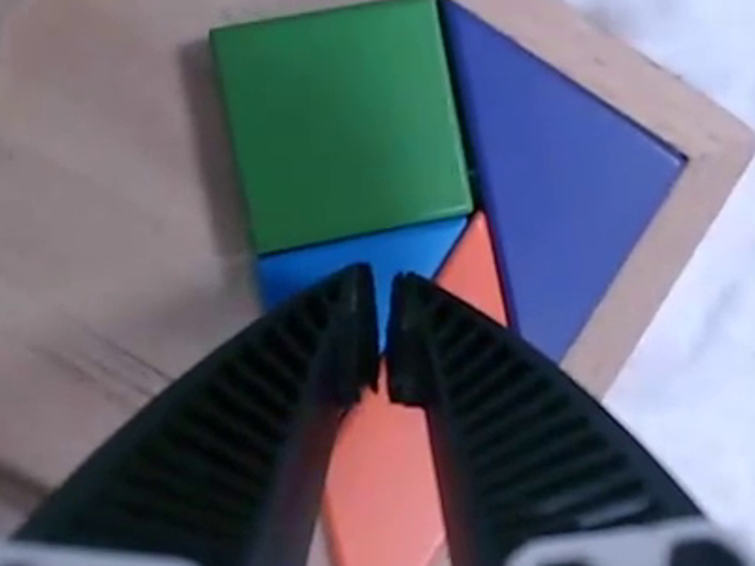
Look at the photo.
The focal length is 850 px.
### Planning a pinch grasp: is the green square located at x=342, y=123 narrower than the 2cm finger gap?
A: Yes
B: No
B

